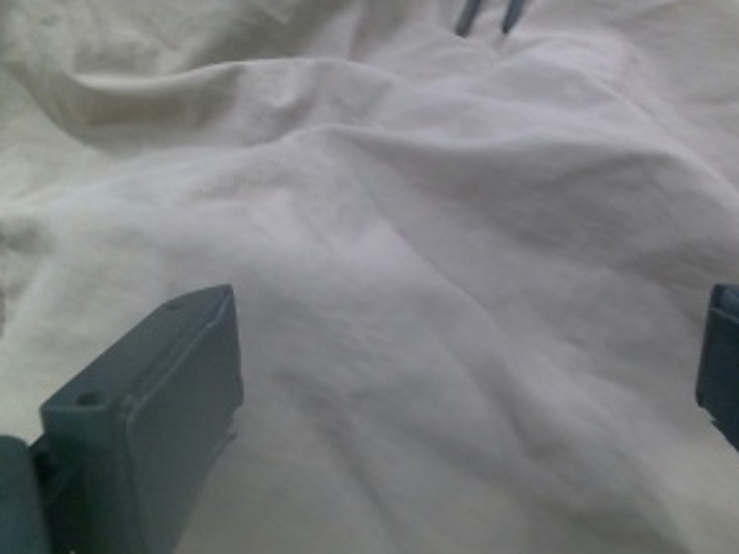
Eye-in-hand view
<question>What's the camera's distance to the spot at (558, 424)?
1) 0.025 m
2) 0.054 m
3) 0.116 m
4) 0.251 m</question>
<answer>3) 0.116 m</answer>
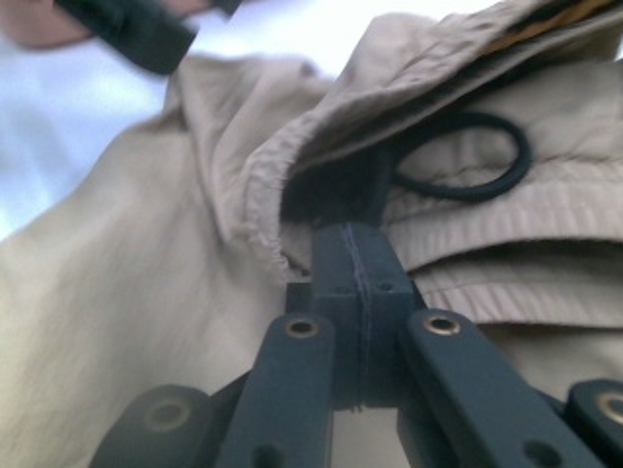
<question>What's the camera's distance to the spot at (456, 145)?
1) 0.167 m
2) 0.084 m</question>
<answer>1) 0.167 m</answer>
